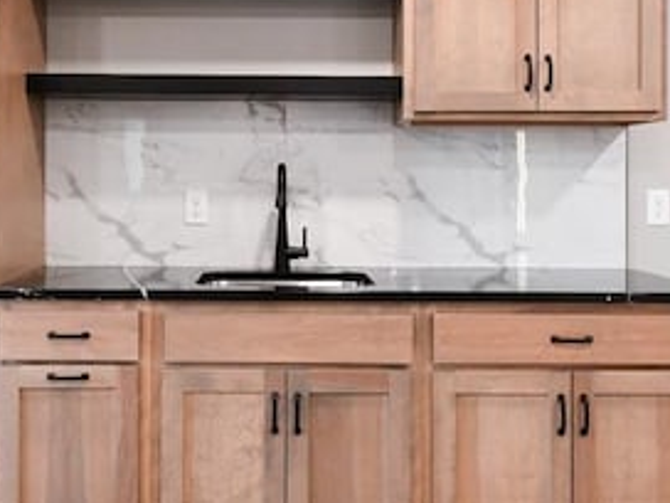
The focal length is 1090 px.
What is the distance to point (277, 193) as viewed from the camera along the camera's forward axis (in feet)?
11.5

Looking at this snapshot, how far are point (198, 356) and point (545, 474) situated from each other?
0.96 meters

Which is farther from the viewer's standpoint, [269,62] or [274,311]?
[269,62]

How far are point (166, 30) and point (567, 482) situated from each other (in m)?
1.85

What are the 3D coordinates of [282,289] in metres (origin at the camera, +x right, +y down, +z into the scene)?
(-0.14, 0.10, 2.92)

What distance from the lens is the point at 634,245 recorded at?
12.1ft

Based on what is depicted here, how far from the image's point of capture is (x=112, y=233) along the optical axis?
3545mm

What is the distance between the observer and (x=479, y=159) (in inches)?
142

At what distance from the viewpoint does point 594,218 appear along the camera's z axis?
3645 mm

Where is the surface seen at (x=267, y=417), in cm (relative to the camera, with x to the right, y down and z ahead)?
(-18, 44, 289)

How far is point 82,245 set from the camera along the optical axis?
3.54 metres

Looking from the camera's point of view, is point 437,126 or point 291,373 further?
point 437,126

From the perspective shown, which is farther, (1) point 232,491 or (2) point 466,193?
(2) point 466,193

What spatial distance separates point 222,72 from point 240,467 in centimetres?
131

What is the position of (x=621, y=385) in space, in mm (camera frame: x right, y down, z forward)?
(750, 350, 2925)

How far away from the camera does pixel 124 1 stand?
11.5 ft

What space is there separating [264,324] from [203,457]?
1.28 ft

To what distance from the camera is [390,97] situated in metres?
3.35

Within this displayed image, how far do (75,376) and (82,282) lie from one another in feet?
0.94

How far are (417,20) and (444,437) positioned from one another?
3.87ft

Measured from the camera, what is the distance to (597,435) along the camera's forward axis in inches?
115
